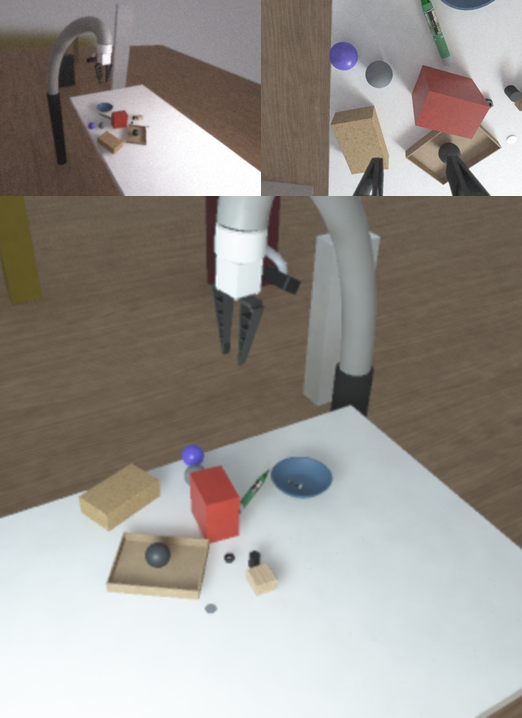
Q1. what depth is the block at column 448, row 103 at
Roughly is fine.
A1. 31 centimetres.

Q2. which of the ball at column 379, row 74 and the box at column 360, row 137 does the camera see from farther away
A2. The box.

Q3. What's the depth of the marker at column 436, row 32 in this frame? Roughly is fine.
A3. 34 centimetres.

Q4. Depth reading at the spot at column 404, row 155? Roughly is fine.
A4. 48 centimetres.

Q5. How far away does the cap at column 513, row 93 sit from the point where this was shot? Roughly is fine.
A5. 38 centimetres.

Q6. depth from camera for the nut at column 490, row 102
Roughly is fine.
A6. 41 centimetres.

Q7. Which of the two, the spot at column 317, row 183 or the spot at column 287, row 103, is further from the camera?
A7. The spot at column 317, row 183.

